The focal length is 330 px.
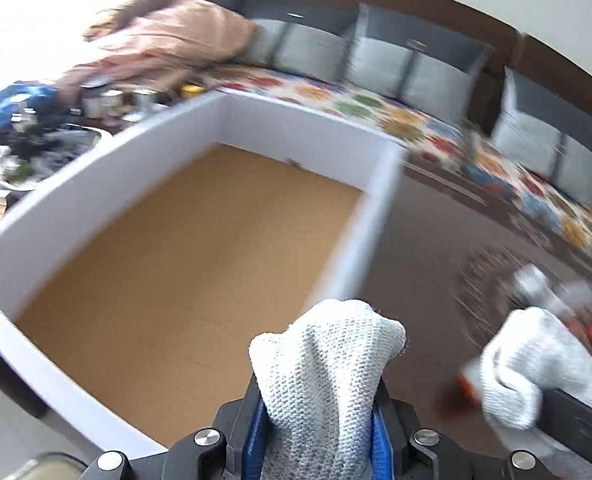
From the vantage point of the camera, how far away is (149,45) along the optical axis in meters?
0.94

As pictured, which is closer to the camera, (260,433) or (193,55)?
(260,433)

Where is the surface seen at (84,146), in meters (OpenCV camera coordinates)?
(-0.428, -0.209, 0.556)

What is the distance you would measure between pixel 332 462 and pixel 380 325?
4.6cm

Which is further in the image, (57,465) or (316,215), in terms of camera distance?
(316,215)

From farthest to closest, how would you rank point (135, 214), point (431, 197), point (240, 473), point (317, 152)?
point (431, 197), point (317, 152), point (135, 214), point (240, 473)

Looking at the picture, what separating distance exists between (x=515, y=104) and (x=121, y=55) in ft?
4.89

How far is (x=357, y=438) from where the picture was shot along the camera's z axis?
81 mm

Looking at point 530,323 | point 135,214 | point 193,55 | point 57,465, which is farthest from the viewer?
point 193,55

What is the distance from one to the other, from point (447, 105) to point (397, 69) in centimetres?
25.3

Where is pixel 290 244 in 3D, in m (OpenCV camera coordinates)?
(-0.007, 0.005, 0.396)

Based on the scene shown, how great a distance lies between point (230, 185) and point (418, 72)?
3.645 feet

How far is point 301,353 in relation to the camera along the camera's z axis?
0.10 m

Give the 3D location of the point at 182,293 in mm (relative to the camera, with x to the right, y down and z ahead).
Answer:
(-116, 52, 318)

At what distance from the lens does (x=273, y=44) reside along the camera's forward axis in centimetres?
127.4

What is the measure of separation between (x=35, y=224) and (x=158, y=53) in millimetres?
962

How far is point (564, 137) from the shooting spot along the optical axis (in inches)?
39.03

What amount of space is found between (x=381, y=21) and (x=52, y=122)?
4.240 feet

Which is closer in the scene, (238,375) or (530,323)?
(530,323)

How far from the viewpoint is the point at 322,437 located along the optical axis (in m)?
0.08

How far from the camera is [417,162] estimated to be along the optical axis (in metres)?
0.66

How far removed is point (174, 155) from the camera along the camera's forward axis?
1.511ft

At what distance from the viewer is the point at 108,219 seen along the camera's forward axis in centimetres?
37.4
